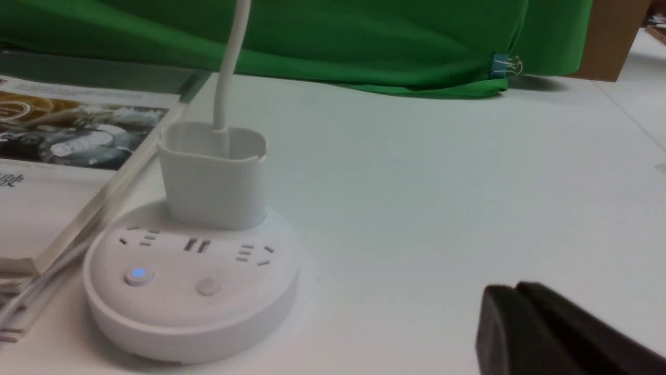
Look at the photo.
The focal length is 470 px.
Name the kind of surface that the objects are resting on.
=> A smooth white tabletop
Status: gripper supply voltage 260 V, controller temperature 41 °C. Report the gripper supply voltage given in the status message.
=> The gripper supply voltage is 260 V.
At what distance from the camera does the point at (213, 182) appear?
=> 309 mm from the camera.
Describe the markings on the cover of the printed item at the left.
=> It has a photo of something mechanical-looking, with some dark printed characters below it.
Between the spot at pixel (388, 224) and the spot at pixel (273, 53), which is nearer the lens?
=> The spot at pixel (388, 224) is the nearer one.
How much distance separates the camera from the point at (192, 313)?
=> Depth: 263 mm.
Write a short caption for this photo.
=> Round power strip with a plugged-in adapter
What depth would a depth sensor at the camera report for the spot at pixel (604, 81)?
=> Its depth is about 749 mm.
